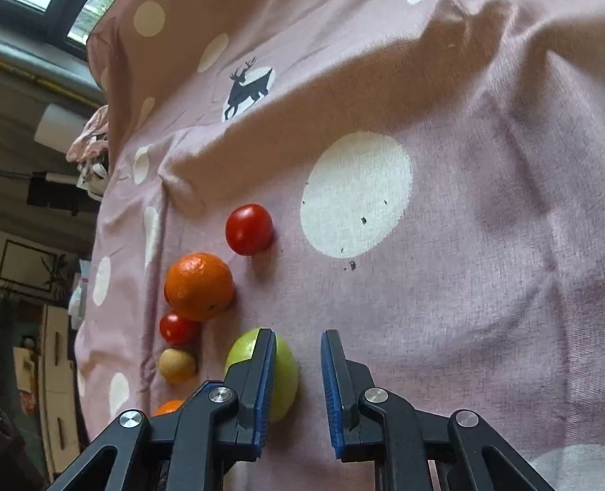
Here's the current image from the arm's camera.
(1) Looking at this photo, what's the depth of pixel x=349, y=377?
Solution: 86 millimeters.
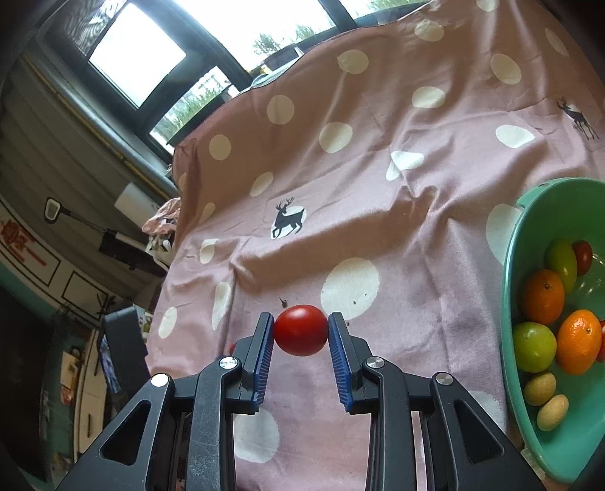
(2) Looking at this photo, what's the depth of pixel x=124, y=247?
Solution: 1060 millimeters.
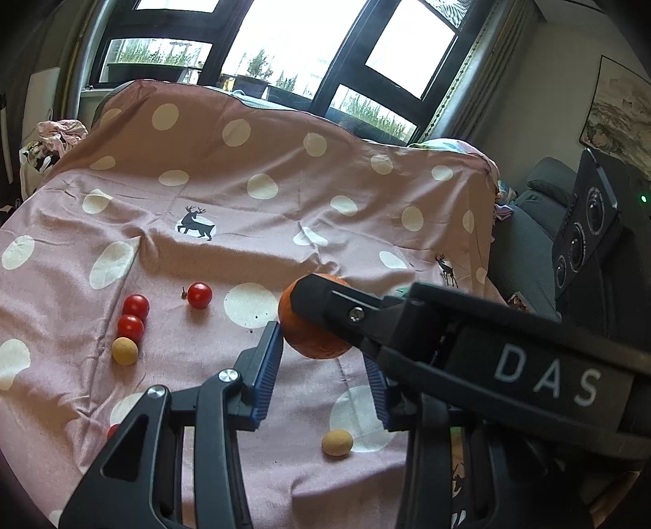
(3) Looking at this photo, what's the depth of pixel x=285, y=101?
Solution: 1058 millimeters.
